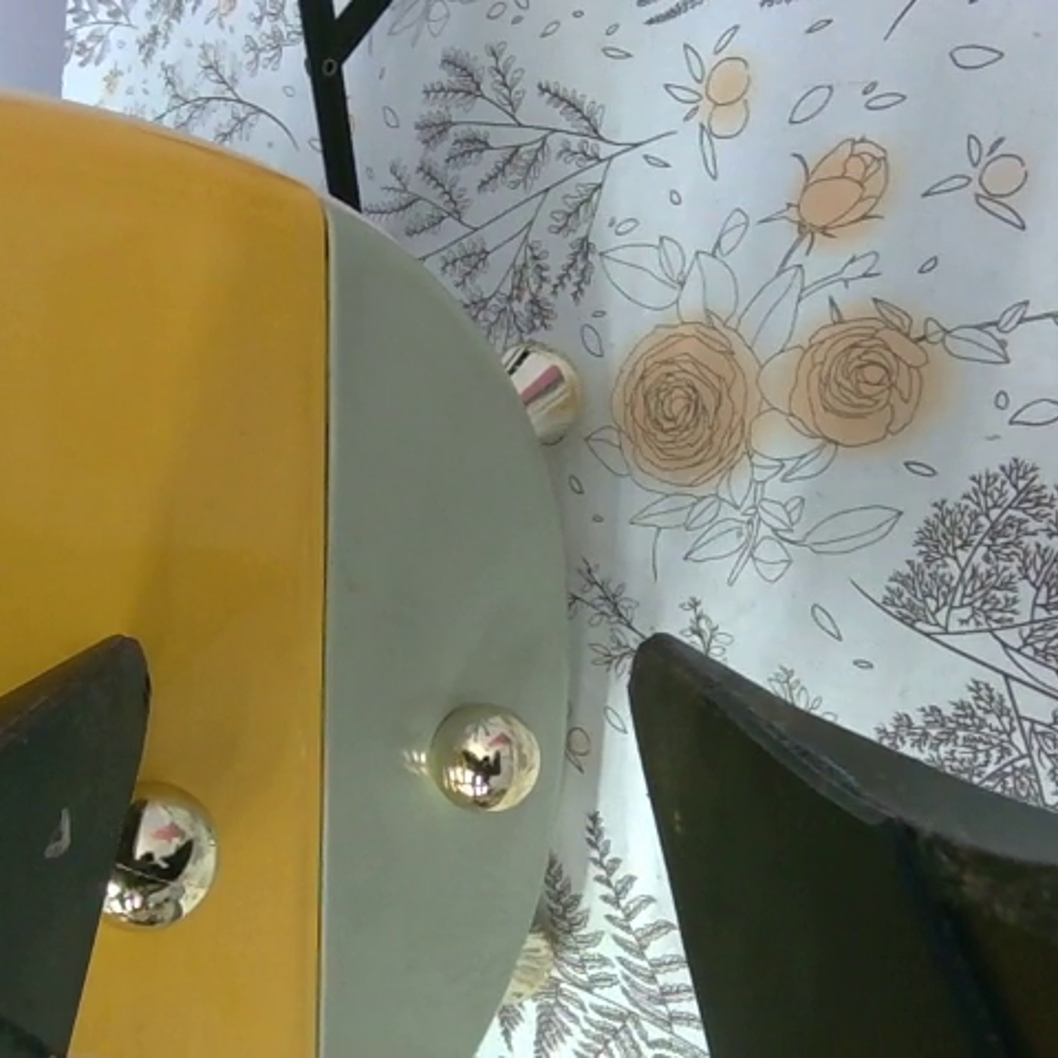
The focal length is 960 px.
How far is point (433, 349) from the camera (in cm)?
17.1
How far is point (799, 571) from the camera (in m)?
0.207
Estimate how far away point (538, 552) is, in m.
0.197
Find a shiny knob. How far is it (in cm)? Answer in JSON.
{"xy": [166, 860], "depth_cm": 15.4}
